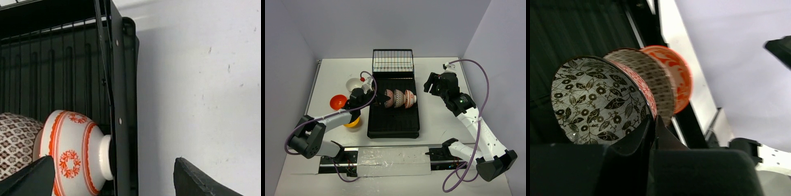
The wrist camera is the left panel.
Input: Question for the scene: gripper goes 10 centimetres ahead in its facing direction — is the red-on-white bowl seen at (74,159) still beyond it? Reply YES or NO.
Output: NO
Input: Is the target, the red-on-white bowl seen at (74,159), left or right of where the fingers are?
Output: Left, that's it.
